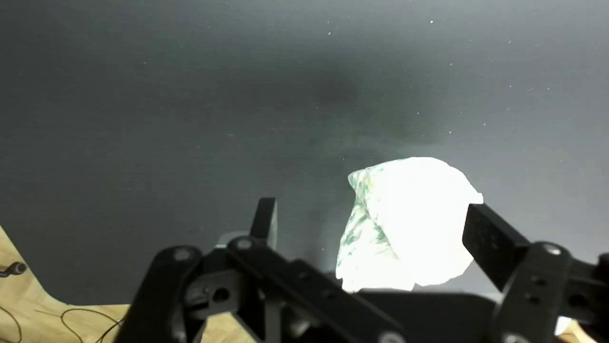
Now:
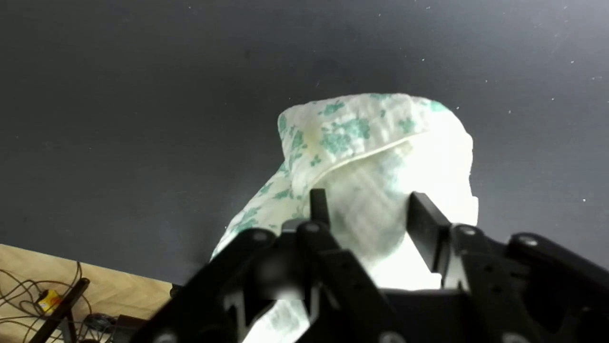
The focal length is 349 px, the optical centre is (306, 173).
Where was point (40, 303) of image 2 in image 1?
out of view
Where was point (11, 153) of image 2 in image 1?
[182, 240]
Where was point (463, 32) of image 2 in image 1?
[437, 91]
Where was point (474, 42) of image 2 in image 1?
[446, 93]
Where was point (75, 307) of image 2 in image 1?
out of view
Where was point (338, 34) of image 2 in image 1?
[363, 115]
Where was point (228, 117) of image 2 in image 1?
[310, 180]
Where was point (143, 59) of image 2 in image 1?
[253, 162]
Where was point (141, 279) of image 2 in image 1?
hidden
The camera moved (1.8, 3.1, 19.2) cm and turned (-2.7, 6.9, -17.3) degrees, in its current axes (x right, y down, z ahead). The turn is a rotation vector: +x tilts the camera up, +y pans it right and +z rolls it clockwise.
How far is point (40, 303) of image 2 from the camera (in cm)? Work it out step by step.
Match in image 1: out of view, so can't triangulate
Estimated depth ≈ 171.8 cm
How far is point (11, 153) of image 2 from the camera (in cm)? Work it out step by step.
Match in image 1: (182, 240)
Lens distortion: small
Without the rotation = (182, 240) rotated by (2.7, -6.9, 17.3) degrees = (121, 178)
Parallax in x = 121 - 11 = 110 px
Pixels from centre = 121 - 306 = -185 px
Depth = (focal length × move right - pixels from centre × move ahead) / parallax = (349 × 1.8 - (-185) × 19.2) / 110 = (628.2 - (-3552)) / 110 = 4180.2 / 110 = 38.0 cm
